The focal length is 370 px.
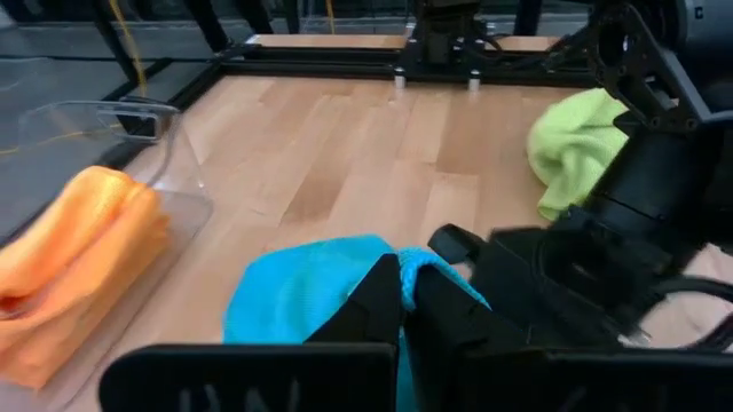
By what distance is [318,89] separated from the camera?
56.4cm

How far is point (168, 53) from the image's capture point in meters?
2.843

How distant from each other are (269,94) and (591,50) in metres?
0.478

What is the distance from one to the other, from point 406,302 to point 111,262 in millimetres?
284

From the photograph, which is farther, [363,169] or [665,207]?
[363,169]

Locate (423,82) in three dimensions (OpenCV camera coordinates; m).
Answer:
(0.078, -0.186, 0.542)

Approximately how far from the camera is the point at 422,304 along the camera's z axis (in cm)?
8.3

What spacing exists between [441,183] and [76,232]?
0.320 m

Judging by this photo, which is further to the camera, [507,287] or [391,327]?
[507,287]

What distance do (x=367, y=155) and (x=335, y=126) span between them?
8.0cm

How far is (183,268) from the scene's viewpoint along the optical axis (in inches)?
13.42

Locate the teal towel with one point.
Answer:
(357, 268)

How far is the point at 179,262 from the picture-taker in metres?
0.347

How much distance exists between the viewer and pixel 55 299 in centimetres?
25.2

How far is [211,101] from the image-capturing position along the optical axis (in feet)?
1.888

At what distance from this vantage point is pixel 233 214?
0.386m

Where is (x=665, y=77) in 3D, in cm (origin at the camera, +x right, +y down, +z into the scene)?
(12.4, -5.6, 15.3)

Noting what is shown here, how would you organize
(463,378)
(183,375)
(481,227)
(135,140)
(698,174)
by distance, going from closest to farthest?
(183,375) < (463,378) < (698,174) < (481,227) < (135,140)
